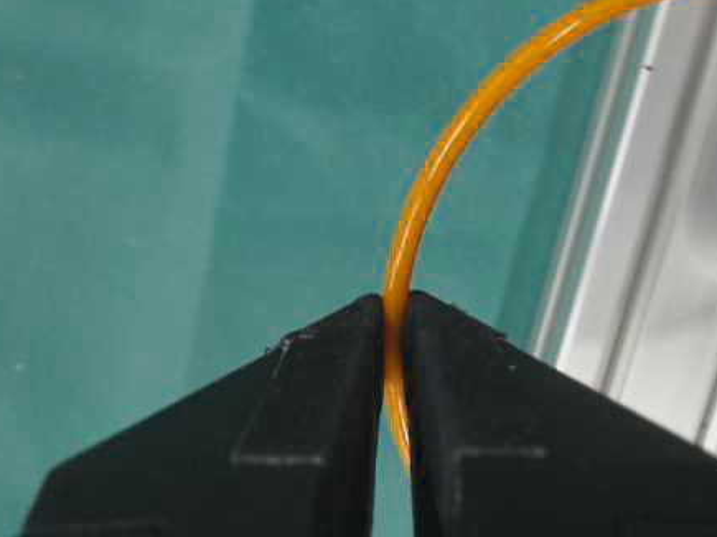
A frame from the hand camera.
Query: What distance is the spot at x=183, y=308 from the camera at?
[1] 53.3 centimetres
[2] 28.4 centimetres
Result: [2] 28.4 centimetres
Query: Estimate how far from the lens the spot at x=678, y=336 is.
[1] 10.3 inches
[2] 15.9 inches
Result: [1] 10.3 inches
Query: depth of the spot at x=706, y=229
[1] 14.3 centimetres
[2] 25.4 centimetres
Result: [2] 25.4 centimetres
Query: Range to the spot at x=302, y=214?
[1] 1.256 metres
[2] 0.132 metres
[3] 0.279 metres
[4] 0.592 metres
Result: [3] 0.279 metres
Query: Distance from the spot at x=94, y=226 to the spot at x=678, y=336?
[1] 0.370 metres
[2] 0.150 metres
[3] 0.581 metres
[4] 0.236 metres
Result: [2] 0.150 metres
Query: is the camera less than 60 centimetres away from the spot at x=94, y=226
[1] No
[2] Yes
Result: [2] Yes
